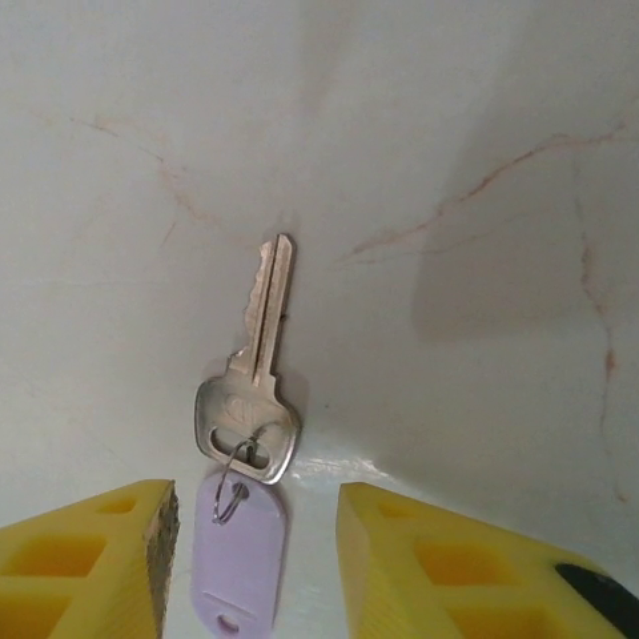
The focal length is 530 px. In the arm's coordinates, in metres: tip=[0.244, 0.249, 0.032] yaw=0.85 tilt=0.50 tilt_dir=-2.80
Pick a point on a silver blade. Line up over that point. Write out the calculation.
Silver blade: at (262, 316)
Where the gripper would land: (296, 460)
Error right in the picture ≈ -0.008 m
Error up in the picture ≈ 0.030 m
Picture right, in the arm's axes = (cos(yaw), sin(yaw)) = (cos(0.85), sin(0.85)) = (0.660, 0.751)
Picture up, in the arm's axes = (-sin(yaw), cos(yaw)) = (-0.751, 0.660)
Move = error right × picture right + error up × picture up = -0.008 × (0.660, 0.751) + 0.030 × (-0.751, 0.660) = (-0.028, 0.014) m
Goal = tip + move = (0.244, 0.249) + (-0.028, 0.014) = (0.216, 0.263) m
Length of the move = √((-0.028)² + 0.014²) = 0.031 m
Already lined up (within 0.02 m)? 0.031 ≥ 0.02, so no
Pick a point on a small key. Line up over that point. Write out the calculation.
Small key: at (240, 402)
Where the gripper would land: (296, 460)
Error right in the picture ≈ -0.013 m
Error up in the picture ≈ 0.011 m
Picture right, in the arm's axes = (cos(yaw), sin(yaw)) = (cos(0.85), sin(0.85)) = (0.660, 0.751)
Picture up, in the arm's axes = (-sin(yaw), cos(yaw)) = (-0.751, 0.660)
Move = error right × picture right + error up × picture up = -0.013 × (0.660, 0.751) + 0.011 × (-0.751, 0.660) = (-0.017, -0.003) m
Goal = tip + move = (0.244, 0.249) + (-0.017, -0.003) = (0.227, 0.246) m
Length of the move = √((-0.017)² + (-0.003)²) = 0.017 m
Already lined up (within 0.02 m)? 0.017 < 0.02, so yes
